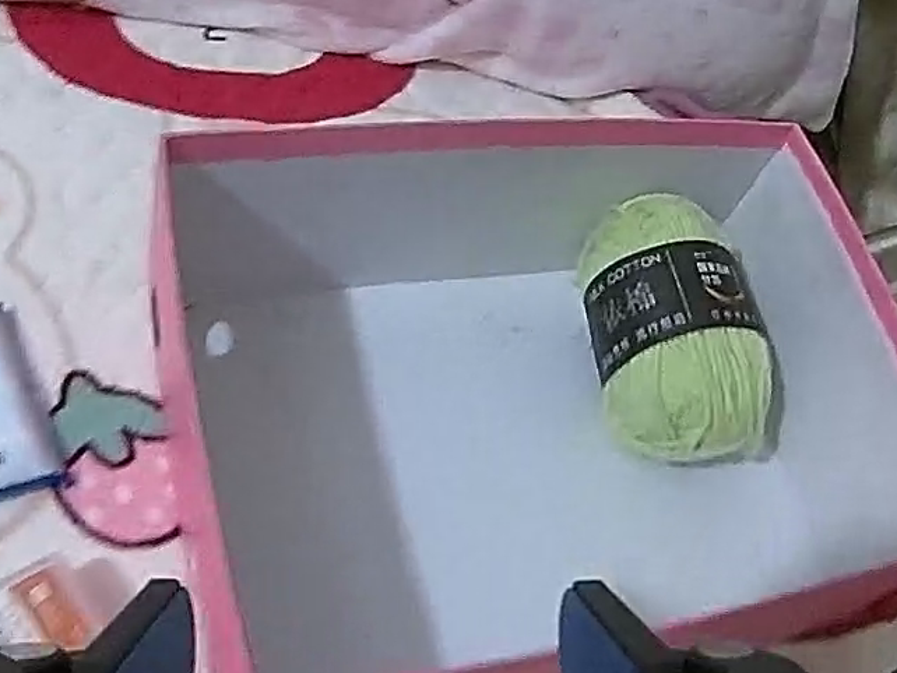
If I nudge the green yarn ball closer to the small orange-and-white packet located at (23,605), which way does it travel in the photo, right or left?
A. left
B. right
-> A
If the wrist rolled 180 degrees so the camera is upside down, would the green yarn ball show up to the right or left of the small orange-and-white packet located at (23,605)?
A. right
B. left
-> B
With a dark bar growing down from the image's top, would the small orange-and-white packet located at (23,605) stay uncovered longer than the green yarn ball?
A. no
B. yes
-> B
Turn the image a quarter turn anticlockwise: which of the small orange-and-white packet located at (23,605) or the green yarn ball is then nearer the right-hand edge?
A. the green yarn ball
B. the small orange-and-white packet
-> B
